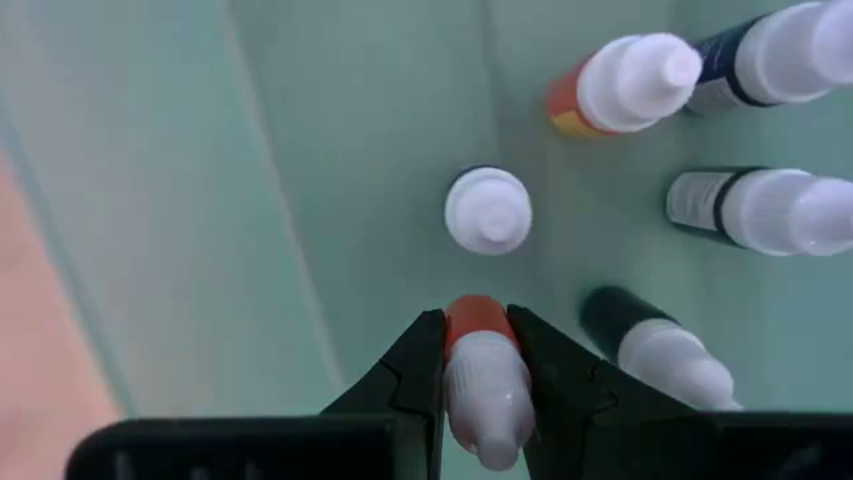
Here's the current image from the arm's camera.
1. Would denying that the small bottle at (627,87) is to the right of the white cap at (487,375) be a mistake?
yes
2. Shifting my gaze from the small bottle at (627,87) to the white cap at (487,375) in this shot, do my eyes move left or right?
left
